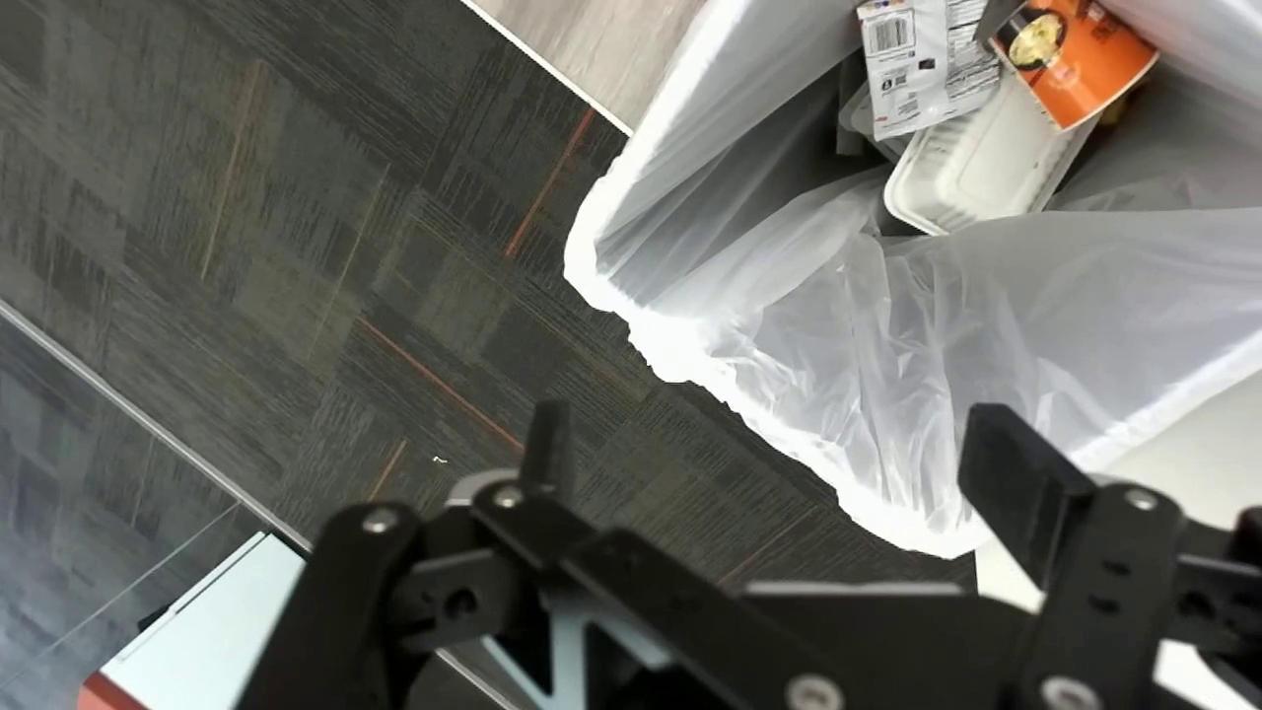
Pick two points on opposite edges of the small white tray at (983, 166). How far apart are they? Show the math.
True span ≈ 13.7 cm
Edges: (930, 127), (1048, 200)
Apparent span = √((1048 - 930)² + (200 - 127)²) = 139 px
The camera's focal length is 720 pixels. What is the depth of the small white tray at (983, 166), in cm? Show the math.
Distance from the camera = focal length × true span / apparent span = 720 × 13.7 / 139 = 71.0 cm
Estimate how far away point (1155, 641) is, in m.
0.080
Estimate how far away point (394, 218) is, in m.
1.472
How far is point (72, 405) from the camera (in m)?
2.217
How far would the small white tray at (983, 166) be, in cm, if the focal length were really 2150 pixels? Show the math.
Distance from the camera = focal length × true span / apparent span = 2150 × 13.7 / 139 = 211.9 cm
